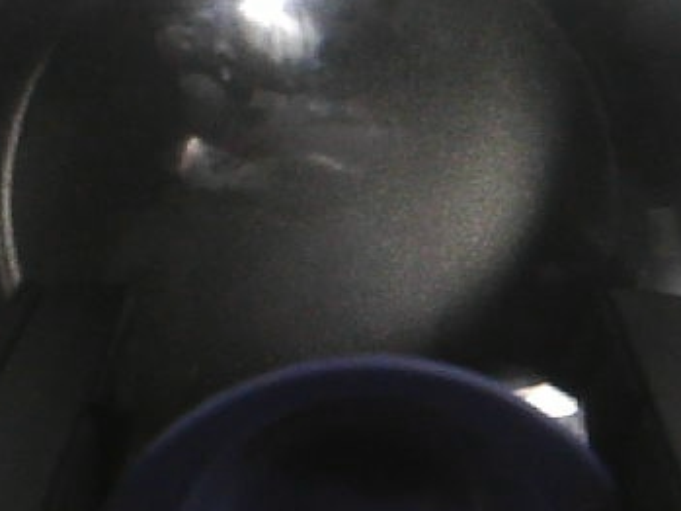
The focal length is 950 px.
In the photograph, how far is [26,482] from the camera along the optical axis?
0.08 metres

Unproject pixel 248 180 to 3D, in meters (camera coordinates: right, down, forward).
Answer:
(-0.020, -0.016, 0.207)

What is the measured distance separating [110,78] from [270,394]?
11.1cm

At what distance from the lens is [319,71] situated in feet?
0.65

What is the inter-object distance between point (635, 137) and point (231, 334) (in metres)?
0.10

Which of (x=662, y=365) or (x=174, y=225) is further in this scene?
(x=174, y=225)

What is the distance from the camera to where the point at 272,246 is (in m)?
0.21

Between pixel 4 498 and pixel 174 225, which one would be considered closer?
pixel 4 498

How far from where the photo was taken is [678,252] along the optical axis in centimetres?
19.3

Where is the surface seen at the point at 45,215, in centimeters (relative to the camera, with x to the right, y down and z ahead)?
(-6.2, -0.9, 20.3)

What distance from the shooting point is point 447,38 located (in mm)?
198

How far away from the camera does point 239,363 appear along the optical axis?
8.58 inches

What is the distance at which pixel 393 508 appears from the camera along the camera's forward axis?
11.7 cm

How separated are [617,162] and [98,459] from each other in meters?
0.14

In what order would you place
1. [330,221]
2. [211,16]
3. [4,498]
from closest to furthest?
[4,498] < [211,16] < [330,221]

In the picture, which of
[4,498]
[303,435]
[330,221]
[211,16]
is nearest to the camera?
[4,498]

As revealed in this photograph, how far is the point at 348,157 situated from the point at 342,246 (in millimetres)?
21

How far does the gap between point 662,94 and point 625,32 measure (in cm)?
1.5

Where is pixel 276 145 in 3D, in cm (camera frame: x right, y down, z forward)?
(-1.4, -2.4, 20.5)

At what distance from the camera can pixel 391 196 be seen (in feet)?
0.69

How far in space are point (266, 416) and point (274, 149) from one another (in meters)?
0.10

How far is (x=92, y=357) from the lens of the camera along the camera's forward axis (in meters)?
0.10

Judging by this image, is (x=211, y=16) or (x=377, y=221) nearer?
(x=211, y=16)
